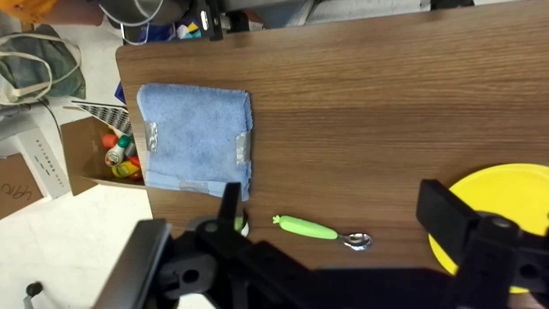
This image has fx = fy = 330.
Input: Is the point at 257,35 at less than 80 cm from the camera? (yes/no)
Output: yes
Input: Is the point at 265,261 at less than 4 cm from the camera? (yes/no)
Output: no
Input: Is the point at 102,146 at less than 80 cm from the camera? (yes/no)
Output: no
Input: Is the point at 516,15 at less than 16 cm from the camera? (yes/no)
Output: no
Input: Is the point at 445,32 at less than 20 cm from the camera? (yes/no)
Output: no
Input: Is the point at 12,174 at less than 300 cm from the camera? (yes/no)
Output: yes
